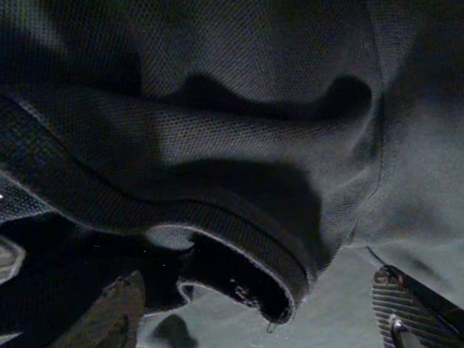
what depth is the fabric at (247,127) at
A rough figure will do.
0.10 m.
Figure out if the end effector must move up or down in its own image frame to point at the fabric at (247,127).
Up.
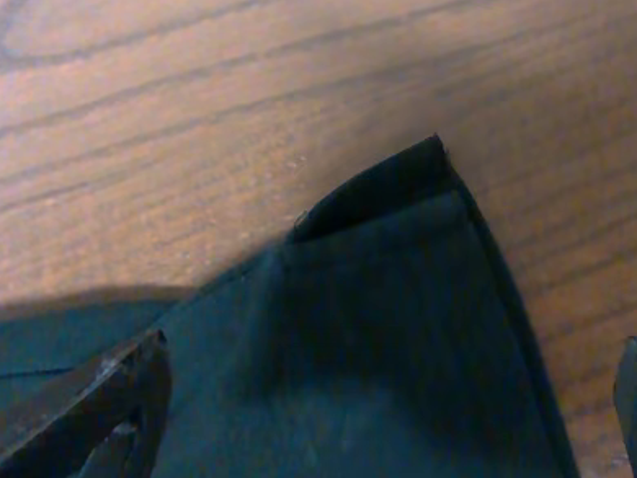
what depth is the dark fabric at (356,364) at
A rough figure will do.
0.13 m.
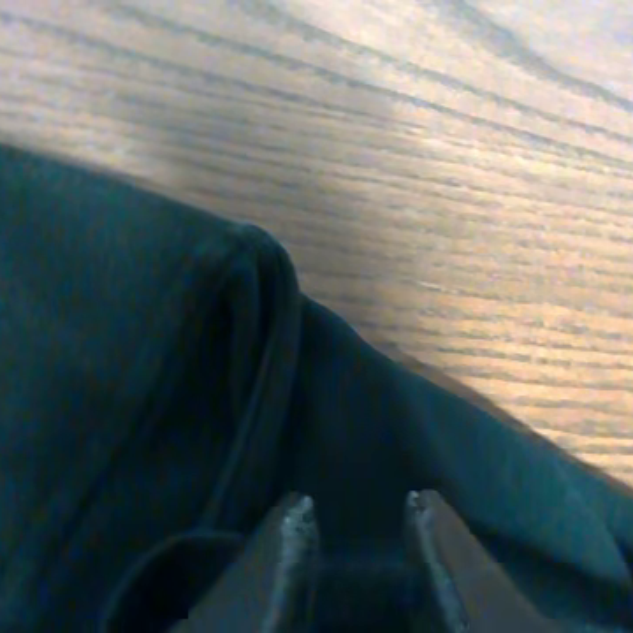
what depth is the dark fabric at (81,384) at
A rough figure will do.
0.13 m.
